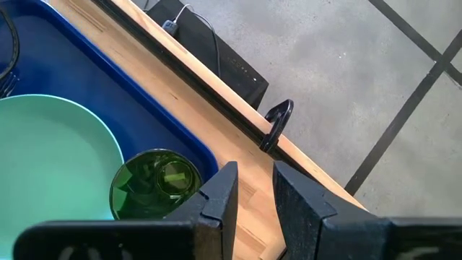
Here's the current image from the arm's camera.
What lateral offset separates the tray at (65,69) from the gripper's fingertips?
28.6 centimetres left
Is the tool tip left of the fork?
no
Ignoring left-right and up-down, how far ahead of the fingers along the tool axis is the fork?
26.1 centimetres
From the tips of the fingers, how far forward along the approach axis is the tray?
29.0 centimetres
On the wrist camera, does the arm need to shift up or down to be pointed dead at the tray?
up
